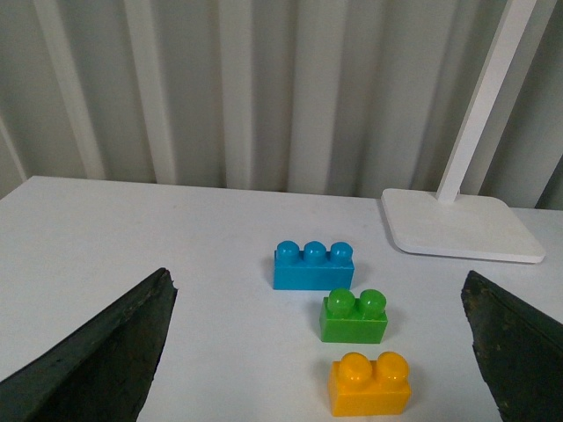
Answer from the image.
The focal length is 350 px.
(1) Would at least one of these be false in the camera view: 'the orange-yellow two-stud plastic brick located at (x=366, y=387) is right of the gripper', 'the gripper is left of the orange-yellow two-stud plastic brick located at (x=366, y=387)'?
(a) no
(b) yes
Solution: a
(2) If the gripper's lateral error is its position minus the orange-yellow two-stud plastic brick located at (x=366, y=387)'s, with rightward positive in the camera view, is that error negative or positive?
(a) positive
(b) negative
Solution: b
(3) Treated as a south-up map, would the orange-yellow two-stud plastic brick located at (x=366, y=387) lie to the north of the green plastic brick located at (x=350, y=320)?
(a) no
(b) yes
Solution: b
